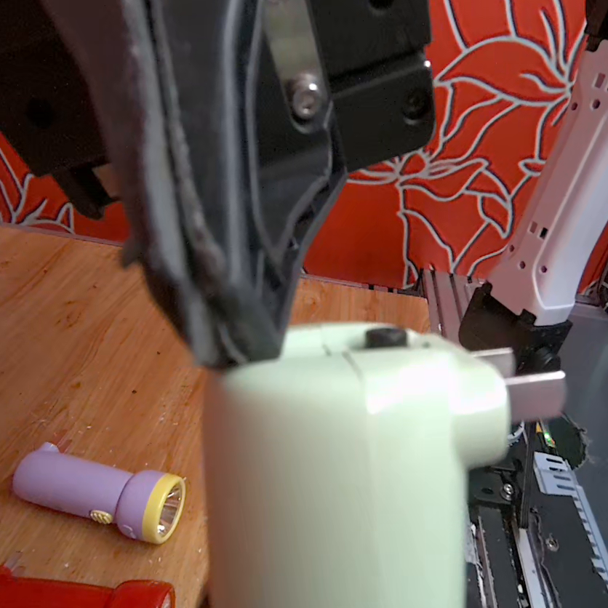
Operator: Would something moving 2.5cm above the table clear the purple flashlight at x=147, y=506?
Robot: no
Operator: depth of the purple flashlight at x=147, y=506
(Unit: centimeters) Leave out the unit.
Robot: 34.7
